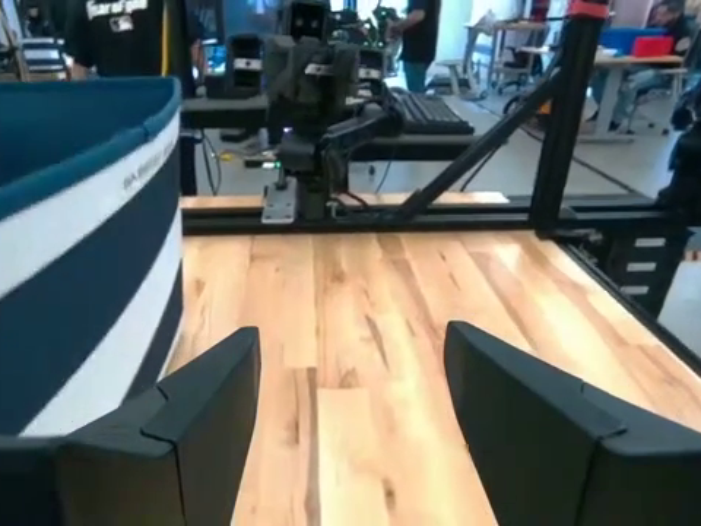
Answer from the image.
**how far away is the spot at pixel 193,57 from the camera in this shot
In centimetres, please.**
That's 107.7 cm.

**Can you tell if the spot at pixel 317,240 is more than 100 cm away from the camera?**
no

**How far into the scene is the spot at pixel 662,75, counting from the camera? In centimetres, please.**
Somewhere near 472.1 cm.

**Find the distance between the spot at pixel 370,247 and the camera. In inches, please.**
Depth: 26.5 in.

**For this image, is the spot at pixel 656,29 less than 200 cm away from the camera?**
no

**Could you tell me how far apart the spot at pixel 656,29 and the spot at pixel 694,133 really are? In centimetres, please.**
Looks like 472.1 cm.

